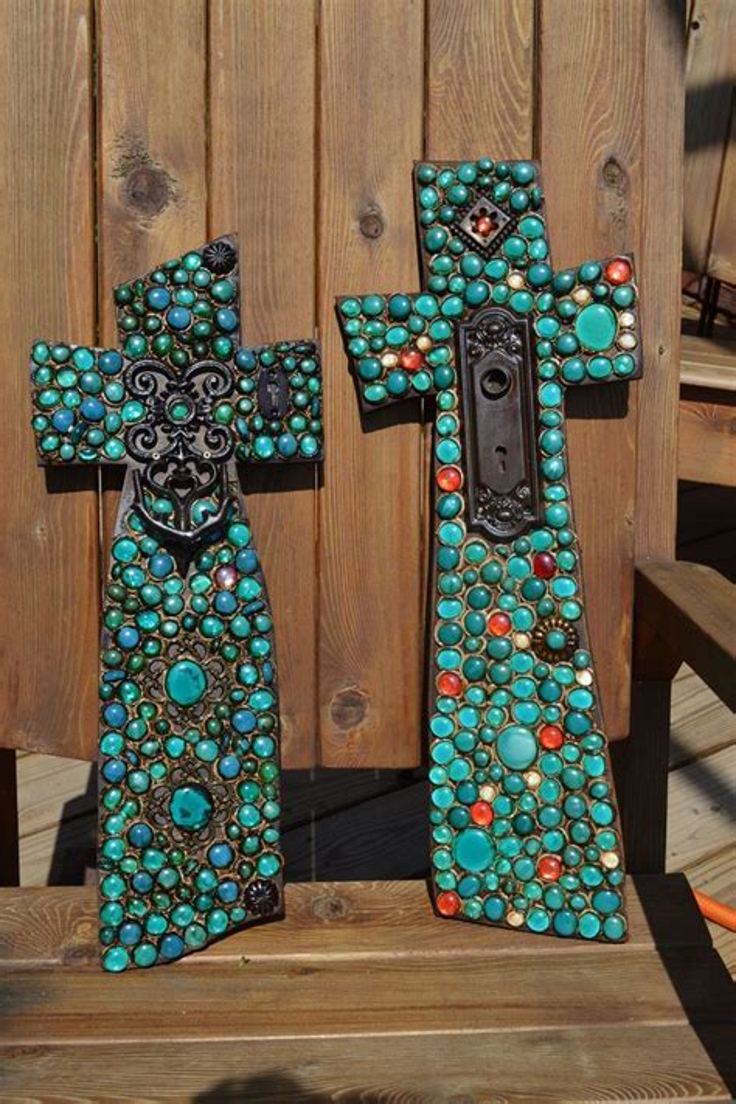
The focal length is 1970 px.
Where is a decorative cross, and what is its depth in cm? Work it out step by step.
Pixel: (505, 544)
Endpoints: (480, 159), (536, 929)
Size in pixels = sqrt((536 - 480)**2 + (929 - 159)**2) = 772 px
Real size ~ 60.2 cm
Depth = focal length * real size / size in pixels = 1970 * 60.2 / 772 = 153.6 cm
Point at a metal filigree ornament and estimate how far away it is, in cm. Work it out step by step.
Pixel: (180, 447)
Endpoints: (177, 371), (185, 545)
Size in pixels = sqrt((185 - 177)**2 + (545 - 371)**2) = 174 px
Real size ~ 13.4 cm
Depth = focal length * real size / size in pixels = 1970 * 13.4 / 174 = 151.7 cm
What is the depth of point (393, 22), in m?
1.552
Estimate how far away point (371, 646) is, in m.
1.593
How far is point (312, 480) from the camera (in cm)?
157.5
